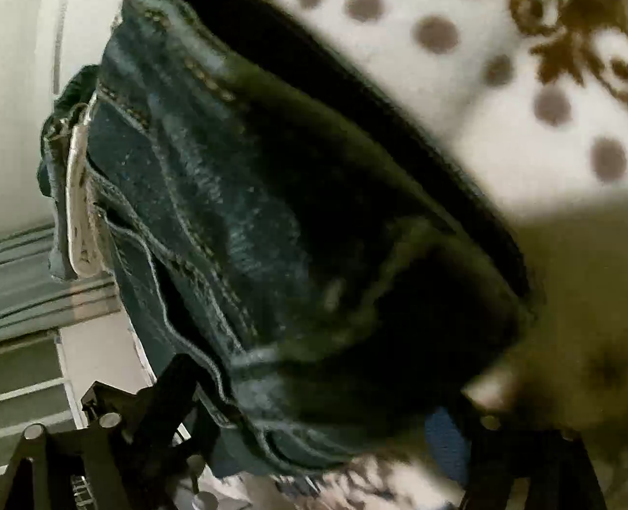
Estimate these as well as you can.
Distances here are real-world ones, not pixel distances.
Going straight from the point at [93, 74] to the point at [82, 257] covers 151.2 centimetres.
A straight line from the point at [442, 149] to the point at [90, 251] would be 73.1 centimetres long.
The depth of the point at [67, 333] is 162.6 centimetres.
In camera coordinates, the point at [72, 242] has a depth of 50.0 centimetres.
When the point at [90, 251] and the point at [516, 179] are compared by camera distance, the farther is the point at [90, 251].
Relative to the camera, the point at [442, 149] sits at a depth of 7.8 centimetres.
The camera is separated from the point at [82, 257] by 54.3 centimetres.
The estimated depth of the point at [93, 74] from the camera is 118.6 centimetres.
